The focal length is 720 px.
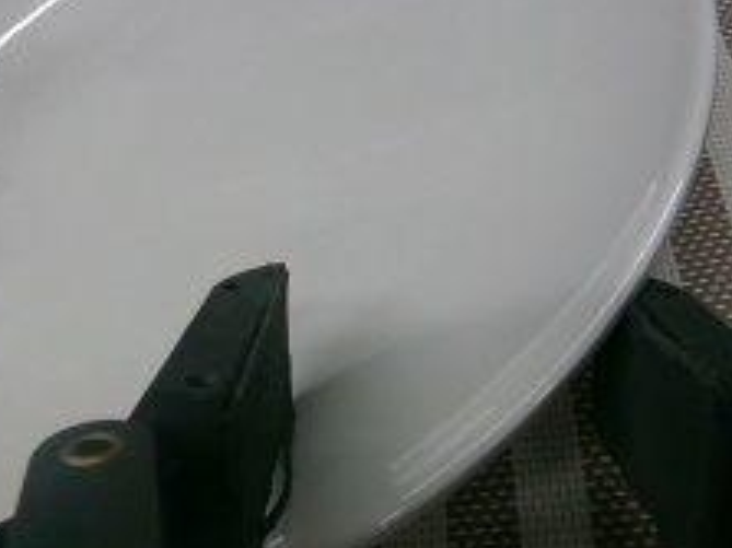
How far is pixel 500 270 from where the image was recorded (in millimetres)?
94

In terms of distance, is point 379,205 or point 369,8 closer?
point 379,205

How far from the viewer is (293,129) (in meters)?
0.148

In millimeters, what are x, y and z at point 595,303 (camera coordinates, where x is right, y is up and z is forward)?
(27, -3, 82)

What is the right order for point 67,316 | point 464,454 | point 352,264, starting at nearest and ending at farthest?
point 464,454 < point 352,264 < point 67,316

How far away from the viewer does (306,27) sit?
166 millimetres

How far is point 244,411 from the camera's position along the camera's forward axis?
0.238 ft

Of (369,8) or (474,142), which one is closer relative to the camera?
(474,142)

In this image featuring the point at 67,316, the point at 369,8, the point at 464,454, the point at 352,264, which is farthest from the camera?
the point at 369,8

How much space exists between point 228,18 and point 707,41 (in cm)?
12.1

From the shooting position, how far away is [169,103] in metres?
0.170

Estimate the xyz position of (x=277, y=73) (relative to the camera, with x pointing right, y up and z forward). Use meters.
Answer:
(-0.020, 0.045, 0.162)

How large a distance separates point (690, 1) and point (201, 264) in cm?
8.9

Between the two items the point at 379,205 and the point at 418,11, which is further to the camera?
the point at 418,11

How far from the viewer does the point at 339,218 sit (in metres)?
0.121

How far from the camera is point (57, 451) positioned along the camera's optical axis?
6.7 centimetres

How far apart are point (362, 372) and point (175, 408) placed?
0.098 feet

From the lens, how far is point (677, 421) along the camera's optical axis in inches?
2.85

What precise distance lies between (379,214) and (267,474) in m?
0.050

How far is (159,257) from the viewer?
13.7cm

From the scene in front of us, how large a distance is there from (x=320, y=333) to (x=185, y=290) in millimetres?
37

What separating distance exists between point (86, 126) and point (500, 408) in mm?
135

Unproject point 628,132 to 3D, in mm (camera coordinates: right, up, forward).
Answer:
(35, 19, 94)
